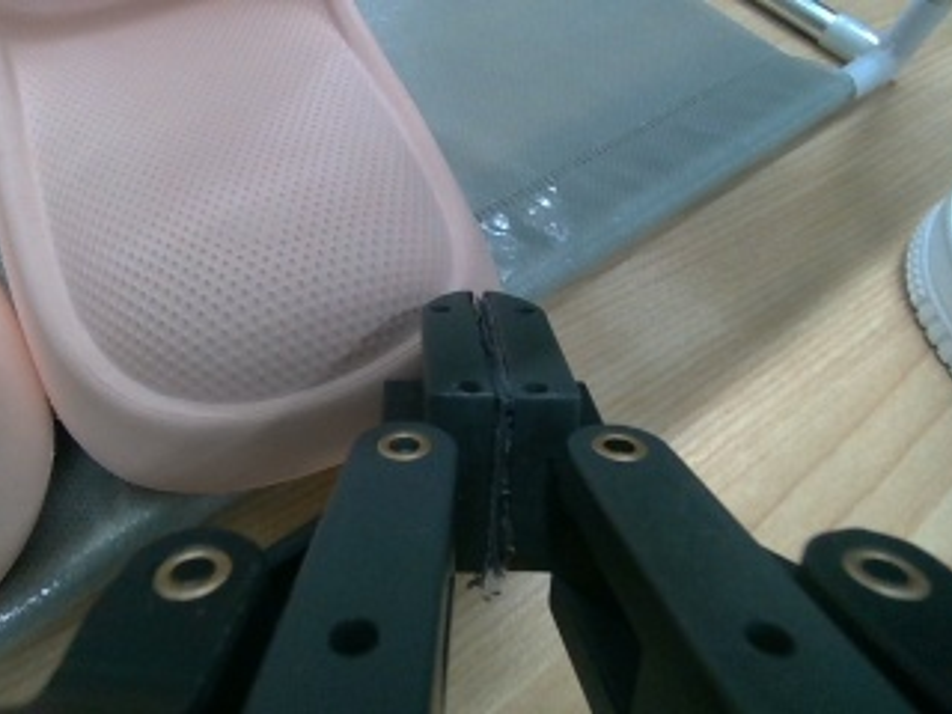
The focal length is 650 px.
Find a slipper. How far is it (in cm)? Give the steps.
Location: (236, 221)
Edge pixels: (7, 273), (423, 130)
Span in the image = sqrt((423 - 7)**2 + (273 - 130)**2) = 440 px
Real span ~ 8.2 cm
Depth = focal length * real span / span in the image = 650 * 8.2 / 440 = 12.1 cm
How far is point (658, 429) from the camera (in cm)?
14.3
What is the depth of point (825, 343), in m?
0.16
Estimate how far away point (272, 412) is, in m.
0.11
